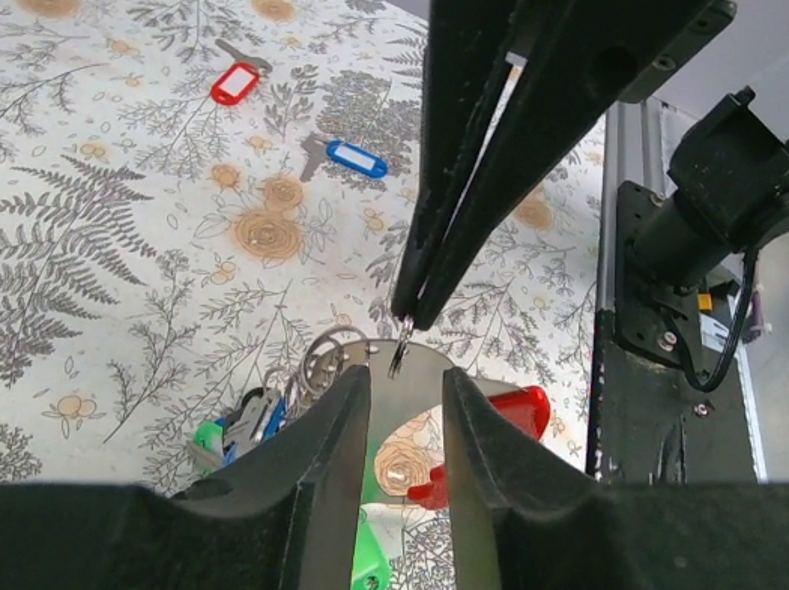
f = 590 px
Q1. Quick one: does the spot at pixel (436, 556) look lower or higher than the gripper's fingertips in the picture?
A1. Lower.

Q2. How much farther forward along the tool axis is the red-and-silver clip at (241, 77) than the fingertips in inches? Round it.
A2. ~13 inches.

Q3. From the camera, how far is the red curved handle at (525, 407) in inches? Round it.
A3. ~7 inches.

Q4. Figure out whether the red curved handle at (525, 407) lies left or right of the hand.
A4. Right.

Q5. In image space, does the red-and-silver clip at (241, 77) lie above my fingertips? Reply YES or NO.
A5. YES.

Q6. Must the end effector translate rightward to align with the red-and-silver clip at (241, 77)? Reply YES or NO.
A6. NO.

